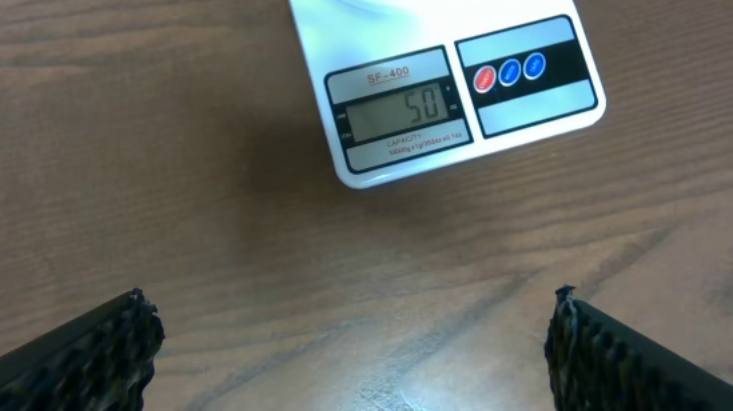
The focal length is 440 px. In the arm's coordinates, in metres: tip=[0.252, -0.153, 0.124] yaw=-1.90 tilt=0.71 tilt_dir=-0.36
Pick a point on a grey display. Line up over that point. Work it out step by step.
Grey display: at (411, 108)
Where the gripper would land: (348, 301)
Offset right in the picture ≈ 0.031 m
Offset up in the picture ≈ 0.098 m
Picture right, in the arm's axes = (cos(yaw), sin(yaw)) = (cos(-1.90), sin(-1.90)) = (-0.323, -0.946)
Picture up, in the arm's axes = (-sin(yaw), cos(yaw)) = (0.946, -0.323)
Move = offset right · picture right + offset up · picture up = 0.031 · (-0.323, -0.946) + 0.098 · (0.946, -0.323) = (0.083, -0.061) m
Goal = tip + move = (0.252, -0.153) + (0.083, -0.061) = (0.335, -0.214) m
Length of the move = √(0.083² + (-0.061)²) = 0.103 m
Lined up to begin with (within 0.02 m)? 0.103 ≥ 0.02, so no
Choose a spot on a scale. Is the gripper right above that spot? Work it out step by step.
Scale: at (453, 70)
Where the gripper would land: (348, 301)
Offset right in the picture ≈ 0.053 m
Offset up in the picture ≈ 0.120 m
Picture right, in the arm's axes = (cos(yaw), sin(yaw)) = (cos(-1.90), sin(-1.90)) = (-0.323, -0.946)
Picture up, in the arm's axes = (-sin(yaw), cos(yaw)) = (0.946, -0.323)
Move = offset right · picture right + offset up · picture up = 0.053 · (-0.323, -0.946) + 0.120 · (0.946, -0.323) = (0.096, -0.089) m
Goal = tip + move = (0.252, -0.153) + (0.096, -0.089) = (0.348, -0.242) m
Length of the move = √(0.096² + (-0.089)²) = 0.131 m
Lined up (within 0.02 m)? 0.131 ≥ 0.02, so no
